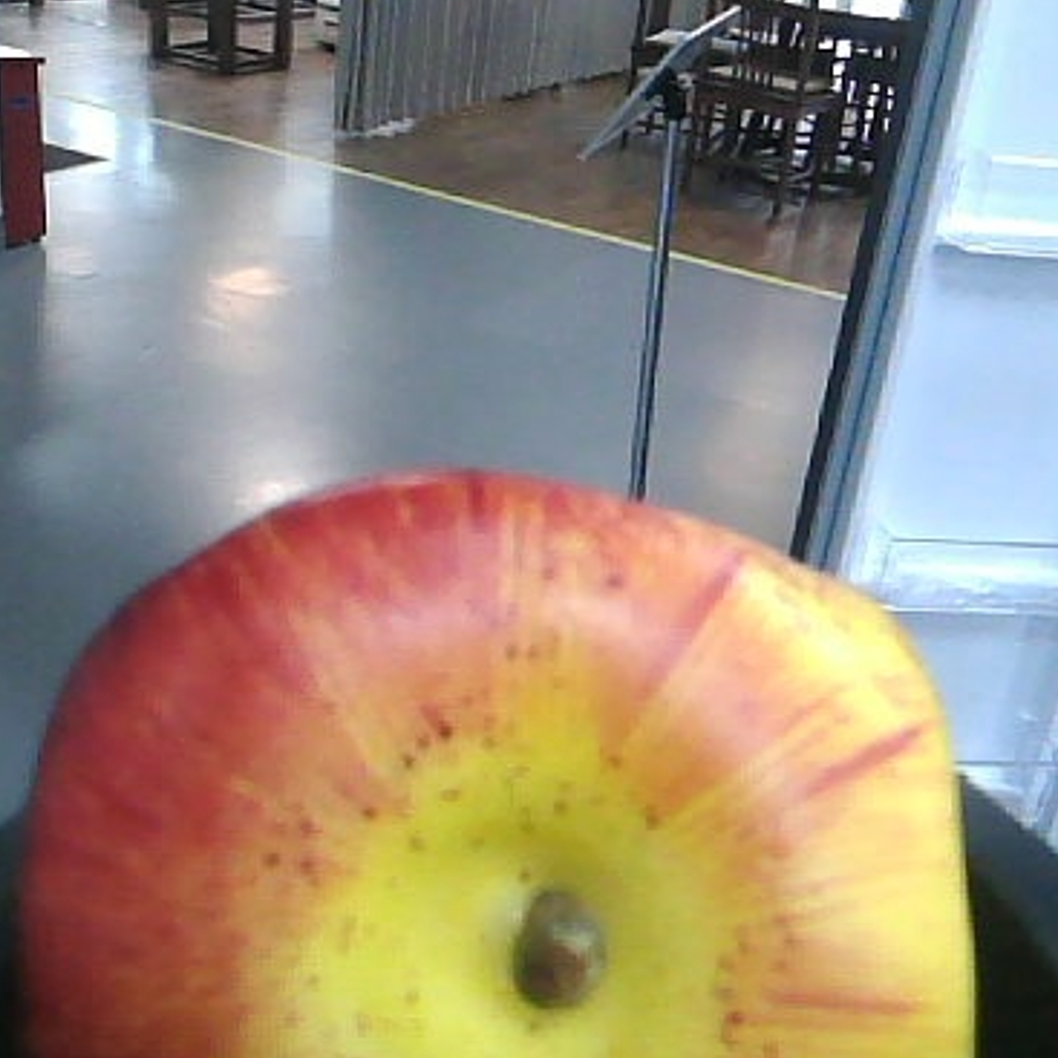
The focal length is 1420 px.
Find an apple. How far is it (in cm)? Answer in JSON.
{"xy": [494, 877], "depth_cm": 8.9}
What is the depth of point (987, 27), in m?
1.261
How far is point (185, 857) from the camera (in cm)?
8.6
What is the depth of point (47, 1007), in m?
0.087
